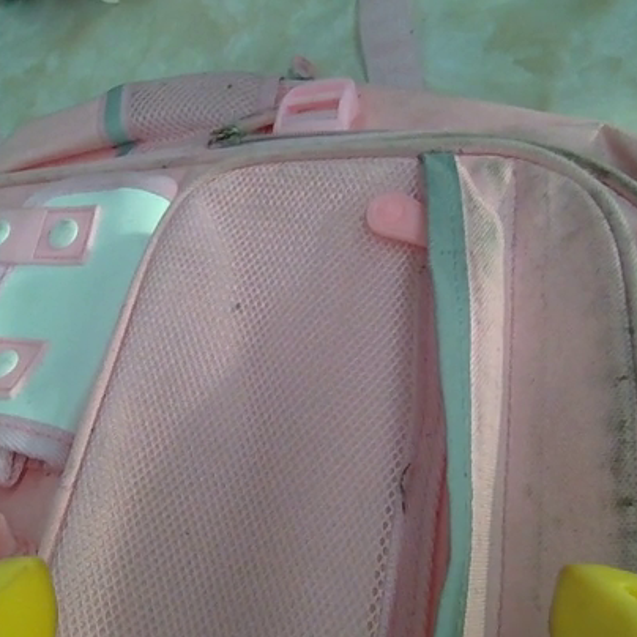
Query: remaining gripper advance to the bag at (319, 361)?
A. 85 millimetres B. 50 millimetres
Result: A
